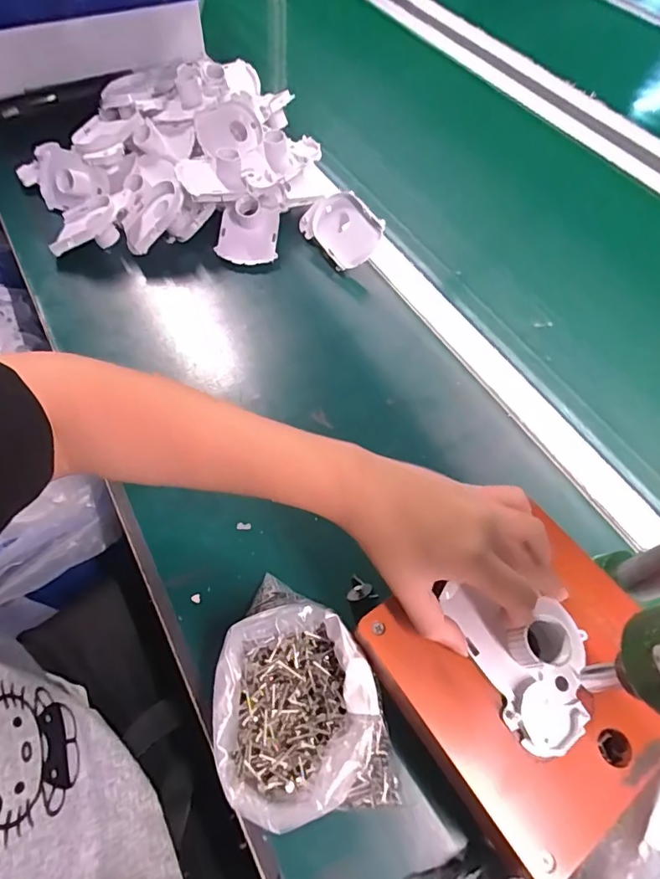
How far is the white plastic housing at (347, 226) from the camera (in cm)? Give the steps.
Edge pixels: (312, 204), (369, 259)
Real size ≈ 9.1 cm
Size in pixels = √((369 - 312)² + (259 - 204)²) = 79 px
Focal length ≈ 480 px
Distance = focal length · real size / size in pixels = 480 · 9.1 / 79 = 55.3 cm
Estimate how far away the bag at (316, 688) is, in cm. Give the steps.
Edge pixels: (272, 576), (272, 833)
Real size ≈ 16.5 cm
Size in pixels = 833 - 576 = 257 px
Distance = focal length · real size / size in pixels = 480 · 16.5 / 257 = 30.8 cm
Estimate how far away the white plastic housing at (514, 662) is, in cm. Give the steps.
Edge pixels: (454, 583), (550, 758)
Real size ≈ 11.2 cm
Size in pixels = √((550 - 454)² + (758 - 583)²) = 200 px
Distance = focal length · real size / size in pixels = 480 · 11.2 / 200 = 26.9 cm
